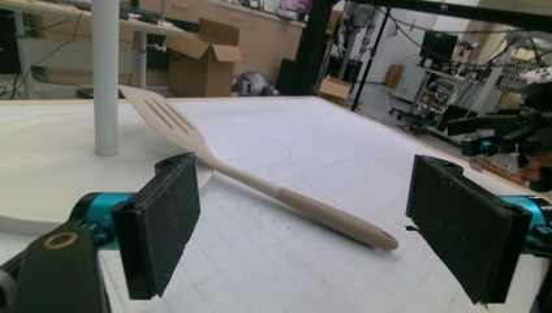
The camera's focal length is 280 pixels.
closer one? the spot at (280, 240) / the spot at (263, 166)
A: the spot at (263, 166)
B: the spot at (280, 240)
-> B
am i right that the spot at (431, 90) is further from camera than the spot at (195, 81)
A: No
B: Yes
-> B
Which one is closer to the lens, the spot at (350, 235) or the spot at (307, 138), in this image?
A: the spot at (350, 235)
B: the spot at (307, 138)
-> A
